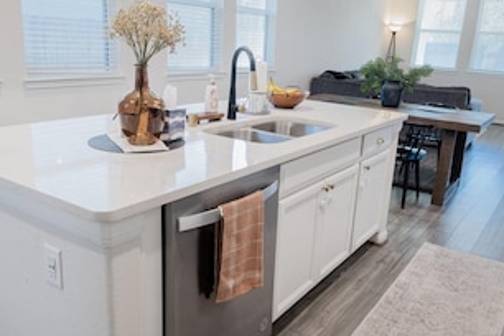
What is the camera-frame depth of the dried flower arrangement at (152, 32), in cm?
164.7
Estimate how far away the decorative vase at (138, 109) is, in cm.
170.0
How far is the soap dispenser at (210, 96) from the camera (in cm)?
240.0
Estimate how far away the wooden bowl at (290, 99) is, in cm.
282.6
